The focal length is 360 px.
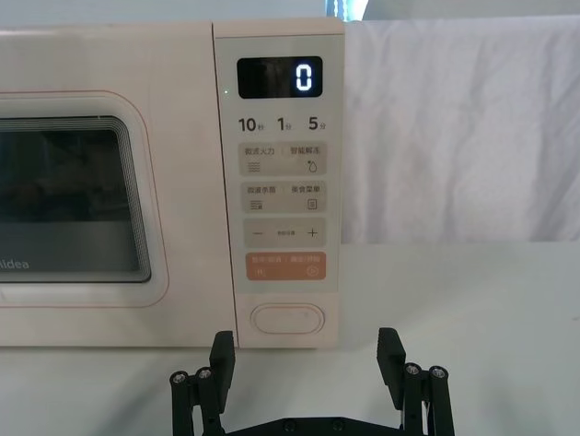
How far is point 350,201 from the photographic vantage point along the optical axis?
0.608 meters

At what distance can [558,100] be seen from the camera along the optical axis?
0.545 m

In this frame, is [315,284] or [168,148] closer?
[168,148]

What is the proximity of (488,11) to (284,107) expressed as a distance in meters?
0.595

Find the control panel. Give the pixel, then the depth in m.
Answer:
[279, 180], 0.245 m

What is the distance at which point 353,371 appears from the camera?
289 millimetres

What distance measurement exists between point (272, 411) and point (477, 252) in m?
0.367

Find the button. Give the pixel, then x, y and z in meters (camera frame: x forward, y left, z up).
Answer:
(289, 321), at (0.284, 0.000, -0.081)

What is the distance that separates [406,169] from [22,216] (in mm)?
509

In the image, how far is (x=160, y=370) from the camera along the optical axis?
11.40 inches

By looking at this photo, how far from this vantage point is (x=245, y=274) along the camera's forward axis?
0.270m

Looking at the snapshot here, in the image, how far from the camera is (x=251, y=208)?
25.2 cm

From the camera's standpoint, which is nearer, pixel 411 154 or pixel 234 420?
pixel 234 420

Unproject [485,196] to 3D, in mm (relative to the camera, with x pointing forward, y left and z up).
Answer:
(592, -320, 35)

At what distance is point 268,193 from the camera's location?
24.8 centimetres

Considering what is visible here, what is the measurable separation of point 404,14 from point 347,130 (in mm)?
255

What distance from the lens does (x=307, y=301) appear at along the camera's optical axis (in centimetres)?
27.8

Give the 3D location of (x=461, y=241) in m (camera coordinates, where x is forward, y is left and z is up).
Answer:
(0.614, -0.291, -0.041)

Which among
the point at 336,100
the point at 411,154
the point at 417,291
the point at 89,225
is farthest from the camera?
the point at 411,154
